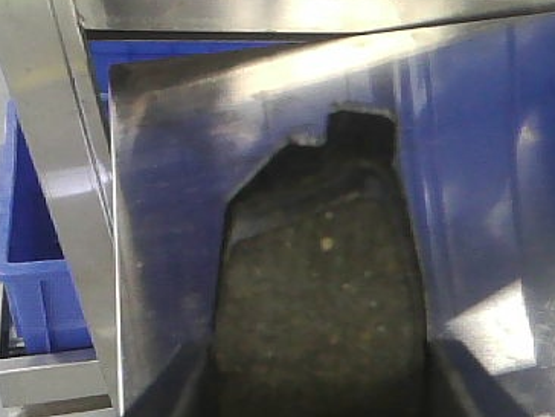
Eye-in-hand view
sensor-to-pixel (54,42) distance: 598 mm
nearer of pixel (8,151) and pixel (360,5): Pixel (360,5)
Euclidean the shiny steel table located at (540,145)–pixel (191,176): 250 mm
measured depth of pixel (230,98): 588 mm
